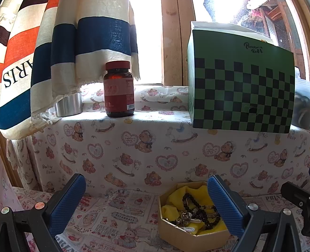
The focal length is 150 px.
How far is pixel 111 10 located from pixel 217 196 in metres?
0.283

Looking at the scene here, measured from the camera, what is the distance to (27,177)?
0.951 ft

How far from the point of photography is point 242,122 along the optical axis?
0.174m

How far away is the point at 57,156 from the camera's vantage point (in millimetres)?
281

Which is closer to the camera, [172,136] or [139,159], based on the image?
[172,136]

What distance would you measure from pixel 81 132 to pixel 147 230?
8.14 inches

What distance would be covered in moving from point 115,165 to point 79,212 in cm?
12.0

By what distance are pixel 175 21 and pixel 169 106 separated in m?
0.244

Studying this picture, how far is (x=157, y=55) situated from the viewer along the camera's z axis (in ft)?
1.208

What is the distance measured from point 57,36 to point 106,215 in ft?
0.954

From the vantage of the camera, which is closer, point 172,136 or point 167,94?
point 172,136

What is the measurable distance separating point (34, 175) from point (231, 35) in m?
0.575

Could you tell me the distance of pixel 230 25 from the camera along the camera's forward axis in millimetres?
176

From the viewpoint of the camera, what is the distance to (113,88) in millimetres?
238

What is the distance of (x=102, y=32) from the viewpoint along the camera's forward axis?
0.187m

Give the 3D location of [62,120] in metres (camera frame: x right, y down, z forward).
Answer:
(-0.190, -0.013, 0.256)

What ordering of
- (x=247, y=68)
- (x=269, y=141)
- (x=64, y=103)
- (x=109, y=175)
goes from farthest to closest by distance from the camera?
1. (x=64, y=103)
2. (x=109, y=175)
3. (x=269, y=141)
4. (x=247, y=68)

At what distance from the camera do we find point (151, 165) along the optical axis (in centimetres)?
24.1

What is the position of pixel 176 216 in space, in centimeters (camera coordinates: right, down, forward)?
(3.1, 12.1, 16.5)

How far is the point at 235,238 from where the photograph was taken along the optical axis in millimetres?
136

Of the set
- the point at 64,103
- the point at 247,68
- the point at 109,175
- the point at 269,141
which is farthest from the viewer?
the point at 64,103

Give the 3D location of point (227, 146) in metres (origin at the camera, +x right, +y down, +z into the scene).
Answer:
(0.117, 0.031, 0.209)

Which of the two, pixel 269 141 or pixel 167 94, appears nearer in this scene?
pixel 269 141
